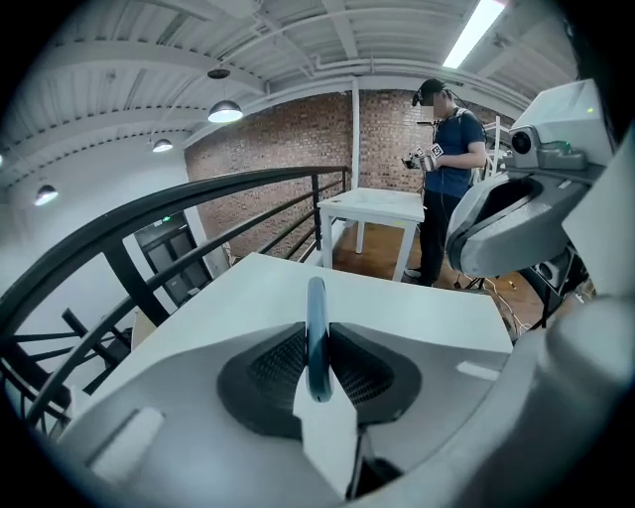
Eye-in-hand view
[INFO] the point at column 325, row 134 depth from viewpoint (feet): 8
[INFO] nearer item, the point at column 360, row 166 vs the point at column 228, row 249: point at column 360, row 166
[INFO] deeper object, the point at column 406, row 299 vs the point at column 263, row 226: point at column 263, row 226
